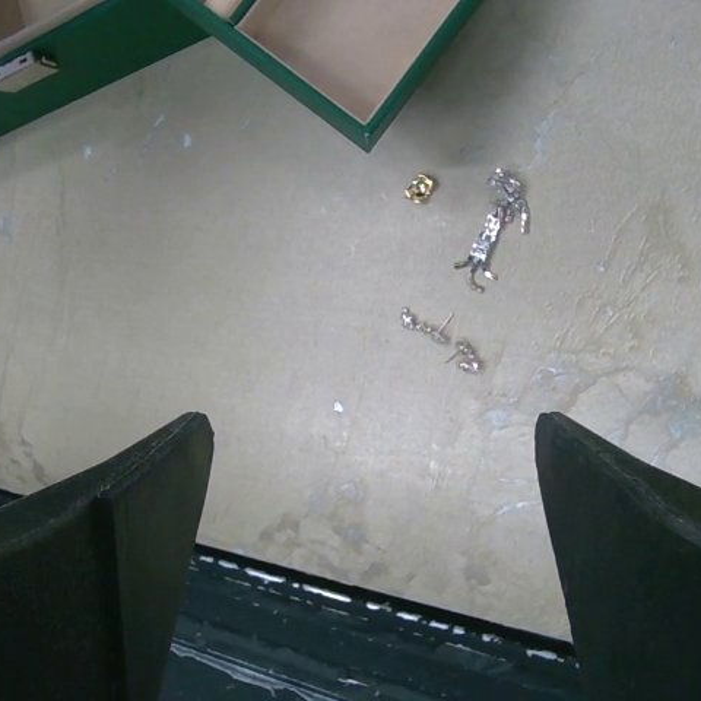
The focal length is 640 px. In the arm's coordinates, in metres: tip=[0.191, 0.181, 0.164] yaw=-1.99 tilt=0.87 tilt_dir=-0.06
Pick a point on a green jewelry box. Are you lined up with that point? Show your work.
Green jewelry box: at (355, 66)
Where the gripper would land if it went straight down: (505, 361)
Offset right in the picture ≈ -0.046 m
Offset up in the picture ≈ 0.118 m
Picture right, in the arm's axes = (cos(yaw), sin(yaw)) = (cos(-1.99), sin(-1.99)) = (-0.407, -0.913)
Picture up, in the arm's axes = (-sin(yaw), cos(yaw)) = (0.913, -0.407)
Move = offset right × picture right + offset up × picture up = -0.046 × (-0.407, -0.913) + 0.118 × (0.913, -0.407) = (0.126, -0.006) m
New position = tip + move = (0.191, 0.181) + (0.126, -0.006) = (0.317, 0.175) m
Distance to move = √(0.126² + (-0.006)²) = 0.126 m
Lined up (within 0.02 m)? 0.126 ≥ 0.02, so no
